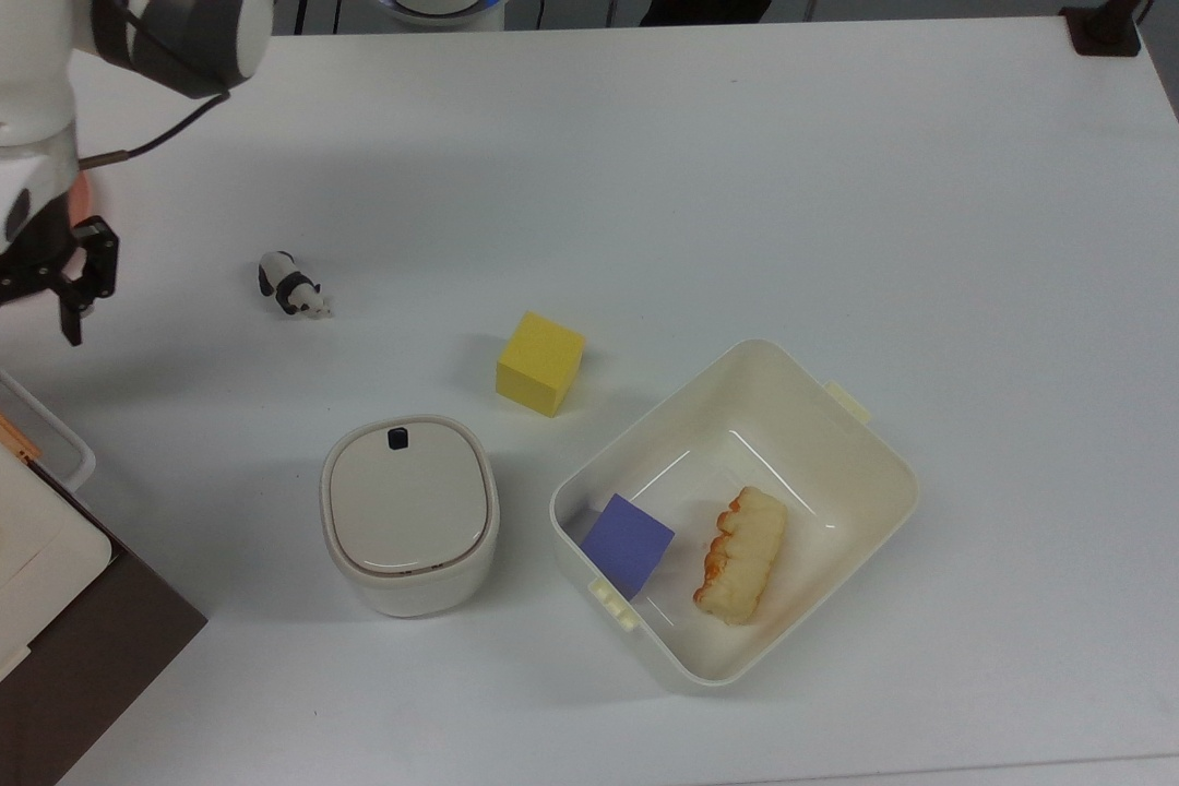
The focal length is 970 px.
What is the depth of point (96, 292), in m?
0.736
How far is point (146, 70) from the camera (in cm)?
60.2
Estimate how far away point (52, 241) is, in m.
0.635
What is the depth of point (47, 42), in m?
0.526
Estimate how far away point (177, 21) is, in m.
0.567
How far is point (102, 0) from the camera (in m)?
0.565
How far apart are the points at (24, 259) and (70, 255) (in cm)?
6.0
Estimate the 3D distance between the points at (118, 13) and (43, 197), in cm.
11.8
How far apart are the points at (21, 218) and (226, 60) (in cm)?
15.3
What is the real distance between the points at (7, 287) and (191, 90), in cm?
18.8
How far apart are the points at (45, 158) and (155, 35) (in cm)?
9.7
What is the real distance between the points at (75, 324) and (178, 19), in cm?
27.9
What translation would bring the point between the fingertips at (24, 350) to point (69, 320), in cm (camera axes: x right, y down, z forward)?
3.2, -2.3, 0.4
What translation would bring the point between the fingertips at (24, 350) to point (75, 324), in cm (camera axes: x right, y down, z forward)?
3.8, -2.0, 0.2
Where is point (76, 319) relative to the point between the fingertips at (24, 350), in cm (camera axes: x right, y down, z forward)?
4.1, -2.4, -0.2
